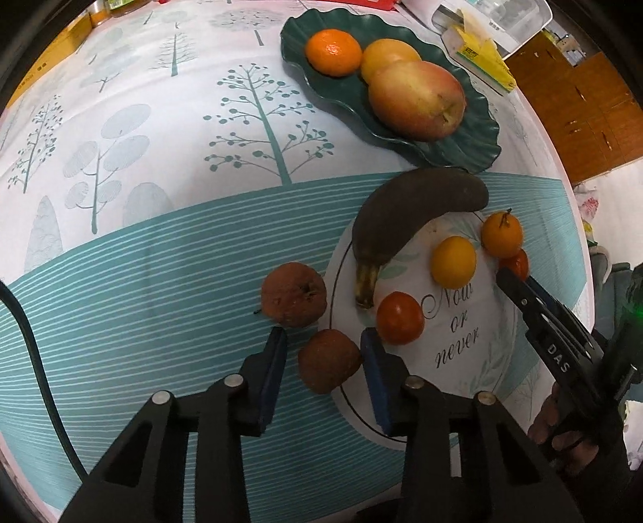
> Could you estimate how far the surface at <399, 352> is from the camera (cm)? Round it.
14 centimetres
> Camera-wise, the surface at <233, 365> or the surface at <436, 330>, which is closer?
the surface at <233, 365>
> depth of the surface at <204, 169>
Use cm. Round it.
13 centimetres
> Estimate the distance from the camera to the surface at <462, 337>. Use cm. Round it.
16 centimetres
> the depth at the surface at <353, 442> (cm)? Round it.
13 centimetres
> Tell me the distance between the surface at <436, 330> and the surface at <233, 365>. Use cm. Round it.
13 centimetres
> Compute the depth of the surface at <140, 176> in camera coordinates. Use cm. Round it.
11 centimetres
